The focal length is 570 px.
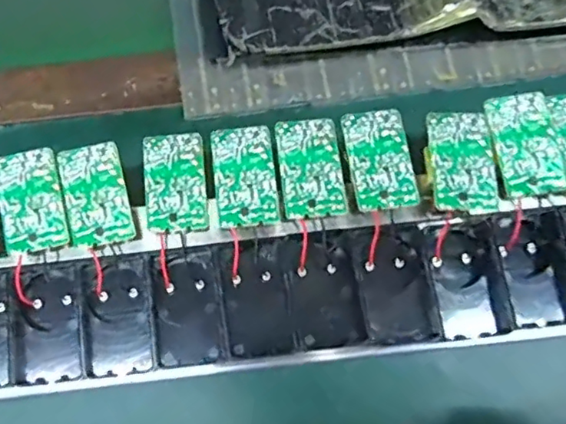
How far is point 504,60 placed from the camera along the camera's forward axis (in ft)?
1.57

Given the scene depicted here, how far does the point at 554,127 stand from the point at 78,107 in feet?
1.11

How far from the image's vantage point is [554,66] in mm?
482

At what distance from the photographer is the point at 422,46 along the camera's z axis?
1.548 ft

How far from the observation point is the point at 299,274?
36.8cm

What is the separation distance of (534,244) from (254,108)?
21.7 cm

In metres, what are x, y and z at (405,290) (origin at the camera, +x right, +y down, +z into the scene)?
(0.075, 0.050, 0.373)

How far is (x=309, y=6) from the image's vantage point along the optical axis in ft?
1.43

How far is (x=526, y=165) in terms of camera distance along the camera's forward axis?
1.214 ft

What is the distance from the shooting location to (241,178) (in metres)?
0.35

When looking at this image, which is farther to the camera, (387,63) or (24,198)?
(387,63)

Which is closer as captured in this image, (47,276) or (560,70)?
(47,276)

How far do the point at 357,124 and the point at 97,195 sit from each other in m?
0.17

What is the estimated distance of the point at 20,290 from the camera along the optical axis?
333 mm

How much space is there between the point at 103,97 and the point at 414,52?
25.1 centimetres

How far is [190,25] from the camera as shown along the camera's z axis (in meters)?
0.46

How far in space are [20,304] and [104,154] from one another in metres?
0.11

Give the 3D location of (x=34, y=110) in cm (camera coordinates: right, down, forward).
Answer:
(-20.2, -8.2, 44.1)

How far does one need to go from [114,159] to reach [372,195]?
160 millimetres

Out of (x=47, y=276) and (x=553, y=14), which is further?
(x=553, y=14)

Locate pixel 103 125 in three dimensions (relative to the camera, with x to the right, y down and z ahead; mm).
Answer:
(-145, -69, 441)
